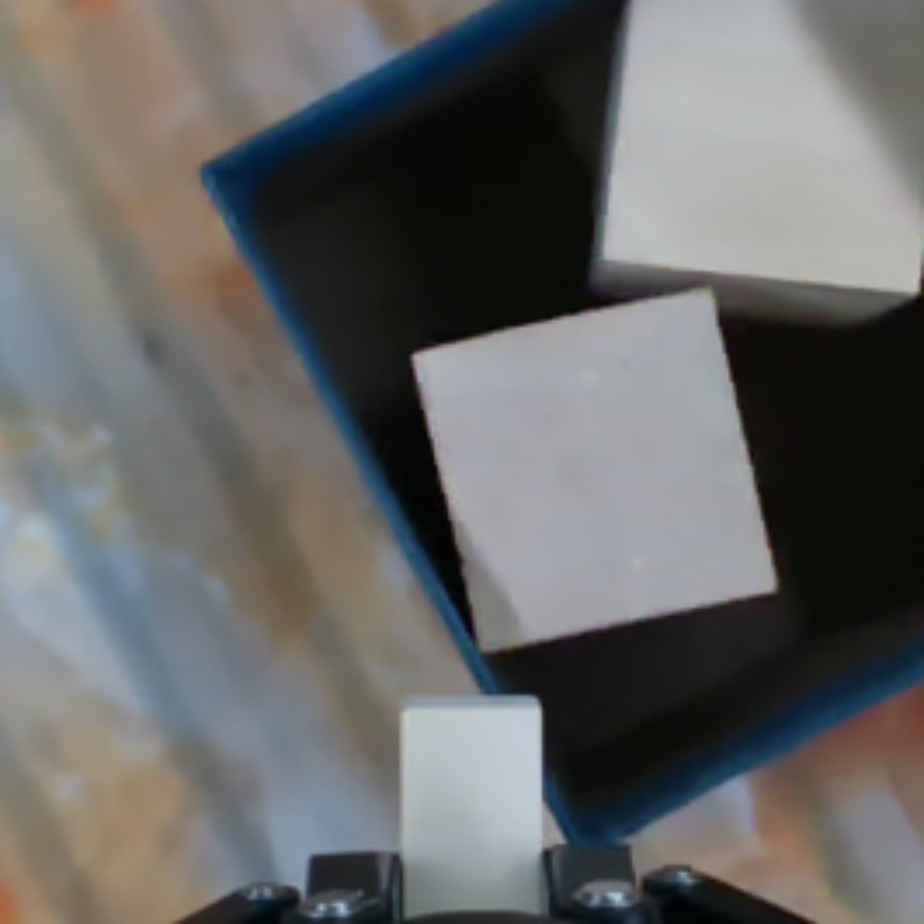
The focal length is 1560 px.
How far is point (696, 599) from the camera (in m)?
0.297
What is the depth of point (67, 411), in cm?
36.3
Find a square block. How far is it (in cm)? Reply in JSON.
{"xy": [581, 404], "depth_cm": 29.7}
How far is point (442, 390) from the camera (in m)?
0.298
